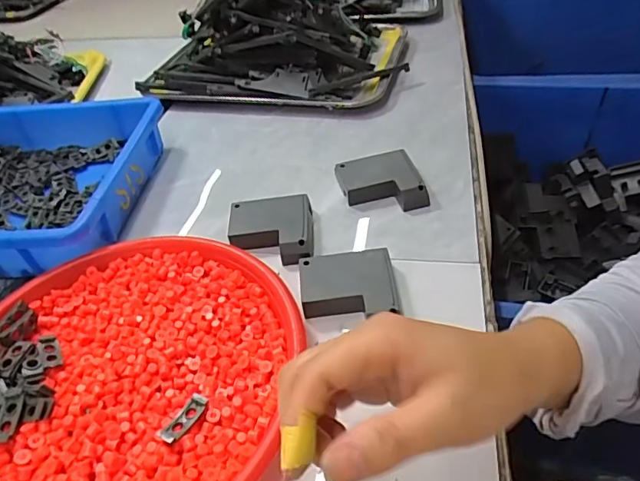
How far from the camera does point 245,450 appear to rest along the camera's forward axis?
28.8 centimetres

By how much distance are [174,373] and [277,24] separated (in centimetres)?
44.8

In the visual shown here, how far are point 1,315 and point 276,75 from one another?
16.38 inches

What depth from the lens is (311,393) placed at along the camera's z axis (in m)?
0.20

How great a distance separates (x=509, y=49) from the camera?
121.0 centimetres

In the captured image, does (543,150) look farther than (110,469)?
Yes

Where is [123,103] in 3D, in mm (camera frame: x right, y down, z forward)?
(-230, -160, 568)

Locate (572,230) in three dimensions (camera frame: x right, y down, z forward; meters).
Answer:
(0.388, -0.015, 0.745)

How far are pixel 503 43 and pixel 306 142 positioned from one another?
0.86m

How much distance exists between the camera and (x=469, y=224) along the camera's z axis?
0.45 metres

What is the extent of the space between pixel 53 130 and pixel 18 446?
0.42m

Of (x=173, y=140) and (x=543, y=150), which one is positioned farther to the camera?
(x=543, y=150)

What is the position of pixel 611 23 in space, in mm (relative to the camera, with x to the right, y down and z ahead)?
(691, -513, 1149)

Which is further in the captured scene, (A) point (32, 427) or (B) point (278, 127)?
(B) point (278, 127)

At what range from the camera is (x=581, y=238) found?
75.0cm

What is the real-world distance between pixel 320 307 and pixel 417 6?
752mm

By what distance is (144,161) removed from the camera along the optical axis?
0.54 metres

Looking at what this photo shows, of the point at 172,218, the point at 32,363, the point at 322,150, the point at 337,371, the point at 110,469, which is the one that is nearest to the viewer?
the point at 337,371

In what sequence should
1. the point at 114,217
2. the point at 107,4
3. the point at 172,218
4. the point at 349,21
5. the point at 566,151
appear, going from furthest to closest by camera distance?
the point at 107,4, the point at 566,151, the point at 349,21, the point at 172,218, the point at 114,217

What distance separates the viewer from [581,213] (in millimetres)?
762

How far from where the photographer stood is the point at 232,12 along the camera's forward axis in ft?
2.02

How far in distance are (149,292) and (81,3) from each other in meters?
1.10

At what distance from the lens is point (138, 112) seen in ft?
1.87
